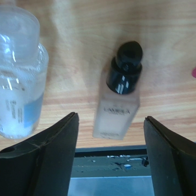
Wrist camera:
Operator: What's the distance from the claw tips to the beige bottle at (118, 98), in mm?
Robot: 22 mm
